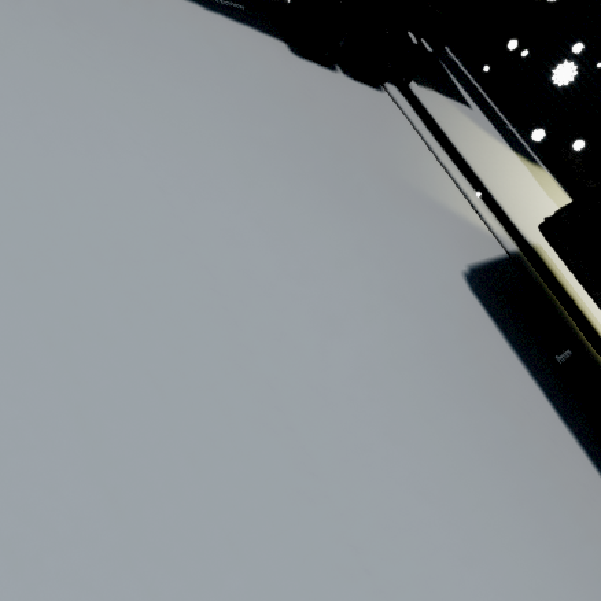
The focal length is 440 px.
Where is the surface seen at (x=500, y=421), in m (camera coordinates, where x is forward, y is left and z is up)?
(5.67, -2.44, -1.53)

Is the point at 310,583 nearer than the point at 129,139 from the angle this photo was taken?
Yes

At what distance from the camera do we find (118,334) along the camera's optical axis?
11.0 ft

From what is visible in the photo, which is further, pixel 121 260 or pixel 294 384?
pixel 294 384

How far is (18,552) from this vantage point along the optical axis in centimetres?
226

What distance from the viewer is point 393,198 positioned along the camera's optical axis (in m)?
7.32

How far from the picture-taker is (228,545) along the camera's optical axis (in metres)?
2.97

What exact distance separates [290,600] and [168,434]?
1489 mm

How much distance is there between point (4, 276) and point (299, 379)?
264cm

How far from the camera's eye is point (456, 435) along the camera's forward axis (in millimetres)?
5057

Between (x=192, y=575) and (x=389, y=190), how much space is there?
6230 mm

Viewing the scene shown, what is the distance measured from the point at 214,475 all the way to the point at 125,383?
977 millimetres

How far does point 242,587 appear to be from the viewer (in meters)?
2.87

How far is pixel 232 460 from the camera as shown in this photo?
3.33 meters

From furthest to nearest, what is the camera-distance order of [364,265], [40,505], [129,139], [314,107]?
[314,107], [364,265], [129,139], [40,505]

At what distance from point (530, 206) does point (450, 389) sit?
6.11 metres

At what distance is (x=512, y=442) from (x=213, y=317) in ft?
13.4

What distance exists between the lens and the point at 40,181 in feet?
12.2

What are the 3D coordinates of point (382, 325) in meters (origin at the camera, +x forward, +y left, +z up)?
(5.37, -0.94, -0.32)

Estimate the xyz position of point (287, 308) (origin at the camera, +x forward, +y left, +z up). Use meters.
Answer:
(4.62, 0.16, -0.09)

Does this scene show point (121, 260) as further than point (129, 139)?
No

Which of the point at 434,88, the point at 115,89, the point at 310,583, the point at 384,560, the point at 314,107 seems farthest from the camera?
the point at 434,88

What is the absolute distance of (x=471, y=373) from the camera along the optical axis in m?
5.89
